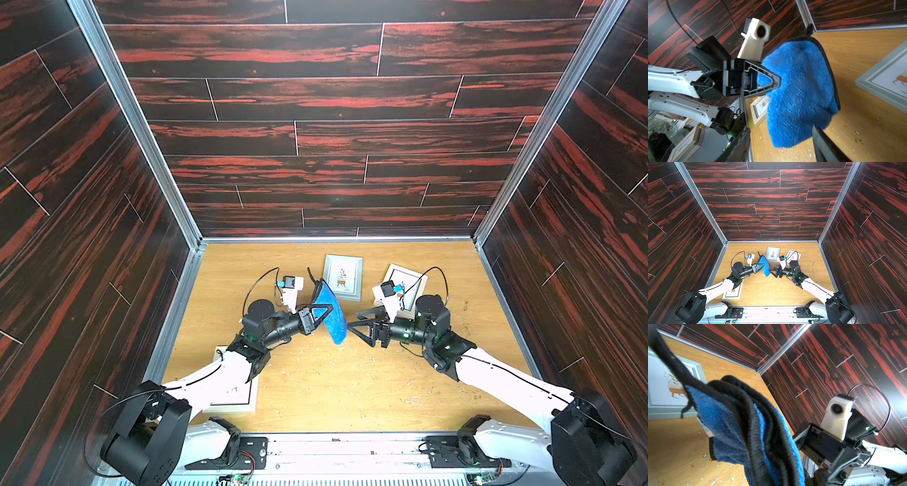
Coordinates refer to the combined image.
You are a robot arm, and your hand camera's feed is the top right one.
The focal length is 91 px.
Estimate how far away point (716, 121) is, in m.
0.34
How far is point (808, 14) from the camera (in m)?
0.63
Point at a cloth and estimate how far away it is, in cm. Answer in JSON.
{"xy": [799, 91], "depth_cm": 12.4}
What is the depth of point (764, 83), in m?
0.14
